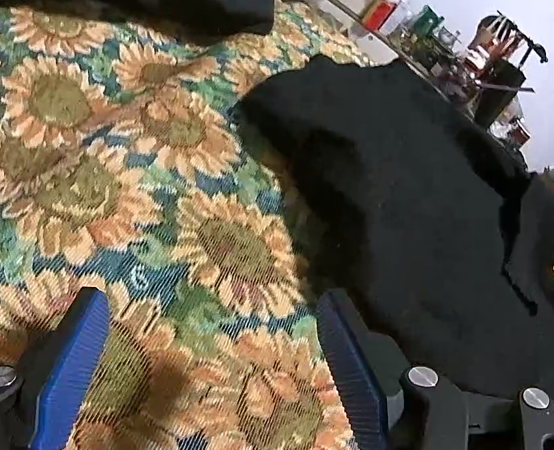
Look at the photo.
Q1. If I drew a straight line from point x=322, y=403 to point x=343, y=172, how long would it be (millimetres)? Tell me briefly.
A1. Around 115 mm, point to point.

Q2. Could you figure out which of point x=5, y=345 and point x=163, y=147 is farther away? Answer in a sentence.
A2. That would be point x=163, y=147.

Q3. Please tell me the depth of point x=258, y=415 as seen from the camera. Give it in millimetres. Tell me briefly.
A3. Approximately 144 mm.

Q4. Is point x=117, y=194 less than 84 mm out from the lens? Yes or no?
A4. No

